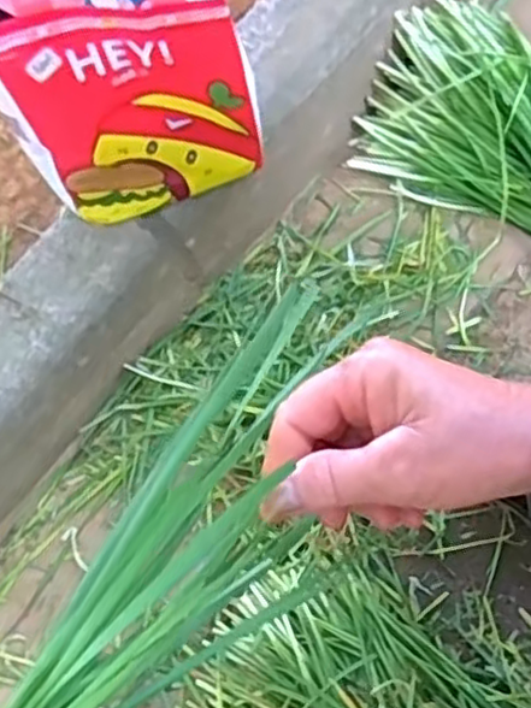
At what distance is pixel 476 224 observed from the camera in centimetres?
90.7

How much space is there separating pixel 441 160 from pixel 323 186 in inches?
5.46

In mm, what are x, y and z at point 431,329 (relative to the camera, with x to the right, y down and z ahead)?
(186, -23, 870)

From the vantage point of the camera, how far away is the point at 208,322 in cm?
90.4

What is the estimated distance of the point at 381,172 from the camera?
0.942 metres

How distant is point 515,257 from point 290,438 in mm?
647

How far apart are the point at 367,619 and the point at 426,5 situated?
2.151 feet

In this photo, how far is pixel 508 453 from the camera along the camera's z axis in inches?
11.14

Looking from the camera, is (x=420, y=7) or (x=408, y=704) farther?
(x=420, y=7)

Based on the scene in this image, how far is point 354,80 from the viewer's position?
3.026ft

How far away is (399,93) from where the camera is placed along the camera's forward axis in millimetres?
937

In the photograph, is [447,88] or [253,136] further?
[447,88]

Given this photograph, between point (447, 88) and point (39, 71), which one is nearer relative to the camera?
point (39, 71)

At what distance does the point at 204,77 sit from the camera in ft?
2.352

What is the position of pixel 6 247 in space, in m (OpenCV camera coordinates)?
(-0.253, -0.095, 0.915)

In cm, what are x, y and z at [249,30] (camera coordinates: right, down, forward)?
(-0.3, -30.7, 88.8)

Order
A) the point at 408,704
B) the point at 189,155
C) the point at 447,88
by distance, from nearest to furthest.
the point at 408,704 → the point at 189,155 → the point at 447,88

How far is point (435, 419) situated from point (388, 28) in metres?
0.726

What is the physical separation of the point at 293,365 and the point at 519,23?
49.5cm

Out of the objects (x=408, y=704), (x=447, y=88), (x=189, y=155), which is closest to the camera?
(x=408, y=704)

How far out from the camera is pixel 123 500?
0.863m

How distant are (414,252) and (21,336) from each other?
0.415 m

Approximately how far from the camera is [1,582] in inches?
33.39
